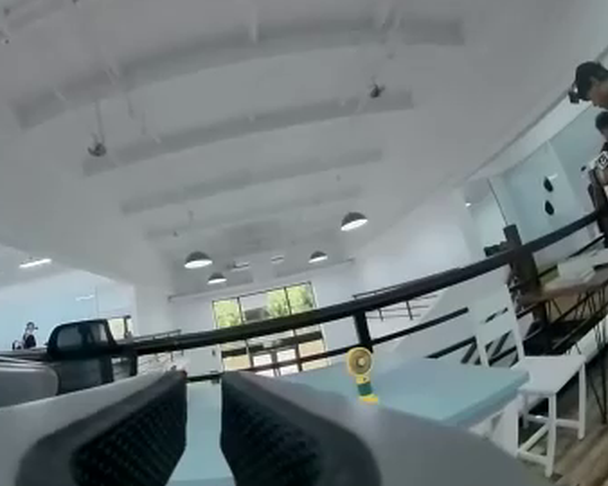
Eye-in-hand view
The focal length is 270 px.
> Tell me if the spot at pixel [297, 247] is beyond 5.5 meters from the camera. Return JSON.
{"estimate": true}
> what's the real distance the spot at pixel [225, 65] to the spot at pixel [389, 179]
I need it in meters. Return JSON.
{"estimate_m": 4.50}
> If I'm looking through this camera, how far away is the spot at pixel [389, 179]? I need it in meters. Return JSON.
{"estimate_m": 6.08}
> Tell me how far into the scene the spot at pixel [40, 162] sits, measured from the camera. I need it in meters. Return JSON.
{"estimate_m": 2.40}
> Estimate how far from the lens the spot at pixel [225, 65] is. I need it in meters. Return JSON.
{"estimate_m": 2.43}
> Give me the depth of the spot at pixel [303, 99]. I need it in meters. Return JSON.
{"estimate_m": 3.75}
> what is distance of the spot at pixel [15, 63] to the camera
I need it in meters. Return JSON.
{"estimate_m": 1.21}
> How far is it from the spot at pixel [297, 247] over to the spot at pixel [15, 63]? I need it in meters. Return JSON.
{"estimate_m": 6.79}
